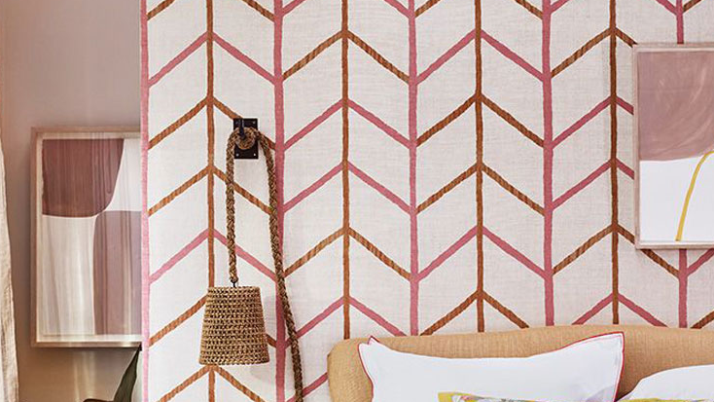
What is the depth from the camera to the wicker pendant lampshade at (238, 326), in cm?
404.3
